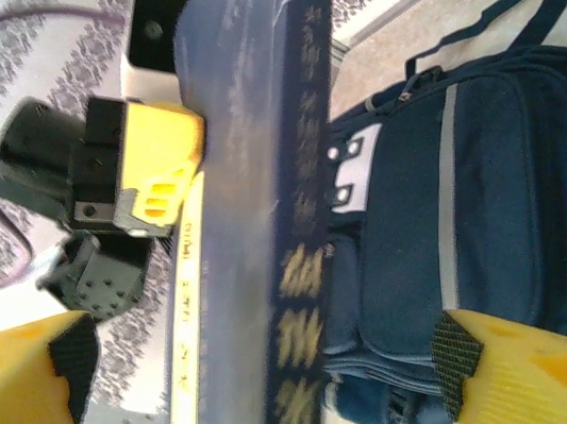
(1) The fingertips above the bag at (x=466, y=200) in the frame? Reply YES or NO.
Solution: NO
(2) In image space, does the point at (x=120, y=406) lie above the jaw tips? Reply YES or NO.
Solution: NO
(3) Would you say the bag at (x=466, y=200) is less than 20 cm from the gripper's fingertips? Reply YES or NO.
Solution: NO
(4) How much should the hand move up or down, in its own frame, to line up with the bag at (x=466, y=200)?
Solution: down: 7.9 cm
